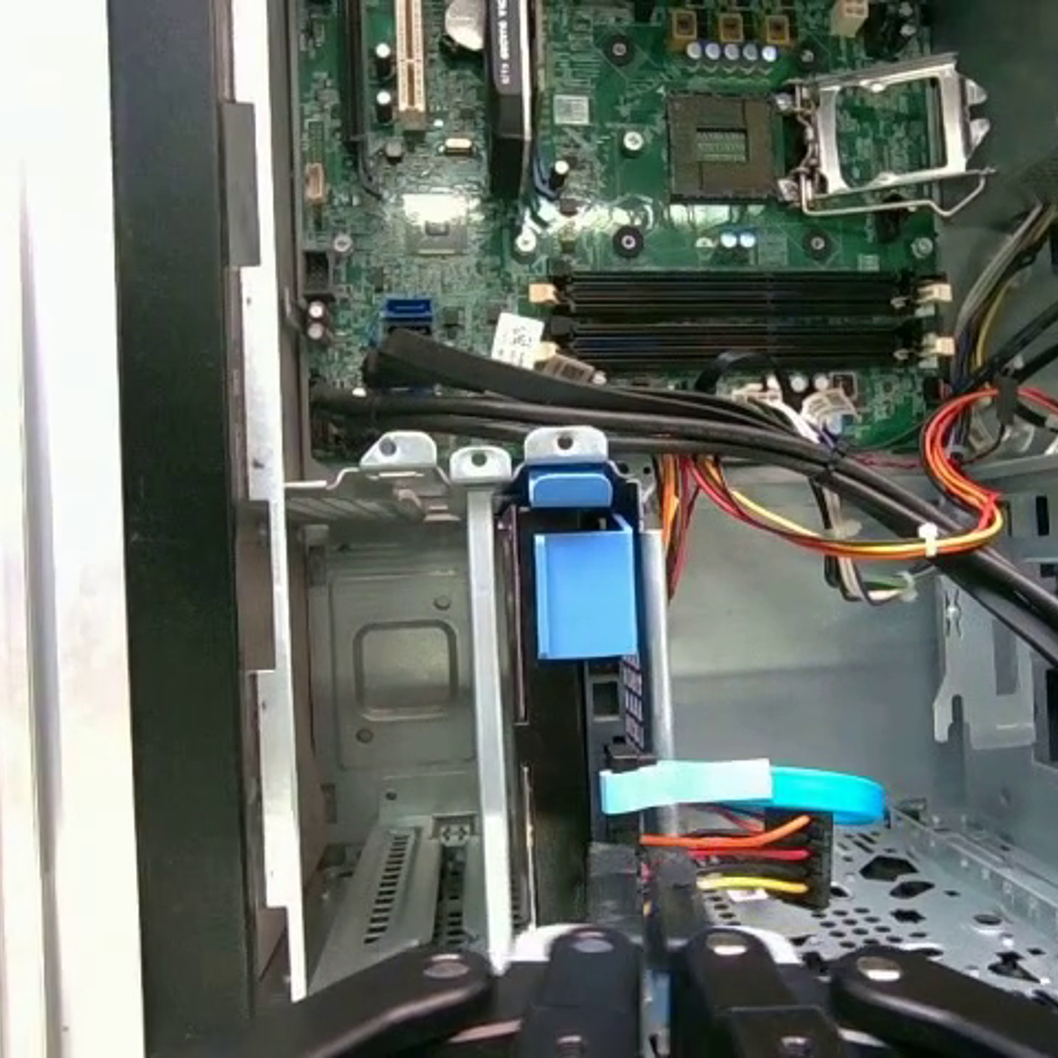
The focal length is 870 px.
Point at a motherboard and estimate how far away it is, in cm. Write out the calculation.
Position in the image: (446, 186)
Endpoints: (300, 223), (933, 223)
Apparent span = 933 - 300 = 633 px
Actual span: about 24.2 cm
Distance from the camera = focal length * actual span / apparent span = 870 * 24.2 / 633 = 33.3 cm
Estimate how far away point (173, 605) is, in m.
0.15
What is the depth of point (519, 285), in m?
0.32
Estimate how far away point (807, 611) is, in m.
0.35
